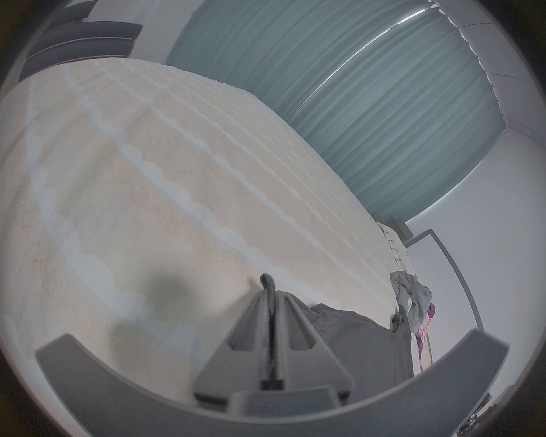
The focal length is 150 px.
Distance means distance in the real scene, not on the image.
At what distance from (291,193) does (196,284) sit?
0.648ft

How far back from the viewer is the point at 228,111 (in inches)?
11.34

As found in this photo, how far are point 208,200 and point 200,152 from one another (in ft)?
0.228

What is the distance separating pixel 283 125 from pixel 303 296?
804mm

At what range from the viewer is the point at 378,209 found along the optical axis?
5.001 feet

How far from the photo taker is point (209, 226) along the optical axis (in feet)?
0.354

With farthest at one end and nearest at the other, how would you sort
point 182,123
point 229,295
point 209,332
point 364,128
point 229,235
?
1. point 364,128
2. point 182,123
3. point 229,235
4. point 229,295
5. point 209,332

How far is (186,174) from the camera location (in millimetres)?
118

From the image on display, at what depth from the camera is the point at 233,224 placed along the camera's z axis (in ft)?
0.411

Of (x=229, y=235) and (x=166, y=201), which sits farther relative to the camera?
(x=229, y=235)

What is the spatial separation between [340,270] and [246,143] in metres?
0.262

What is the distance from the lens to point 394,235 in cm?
106.1

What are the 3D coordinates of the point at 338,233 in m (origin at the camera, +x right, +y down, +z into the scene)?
(0.134, 0.030, 0.284)

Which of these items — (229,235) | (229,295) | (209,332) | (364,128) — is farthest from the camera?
(364,128)

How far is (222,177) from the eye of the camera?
0.491 feet

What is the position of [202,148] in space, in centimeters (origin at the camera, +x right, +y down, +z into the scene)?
(-8.1, -8.2, 15.3)

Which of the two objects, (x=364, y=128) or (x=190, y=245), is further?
(x=364, y=128)

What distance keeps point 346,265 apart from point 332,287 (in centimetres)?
8.1

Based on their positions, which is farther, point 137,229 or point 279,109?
point 279,109

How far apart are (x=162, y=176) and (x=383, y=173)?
1759 mm

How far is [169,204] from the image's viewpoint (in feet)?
0.307

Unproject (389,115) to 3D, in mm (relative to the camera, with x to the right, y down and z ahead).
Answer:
(1074, -941, 943)

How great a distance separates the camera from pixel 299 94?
1.060 meters
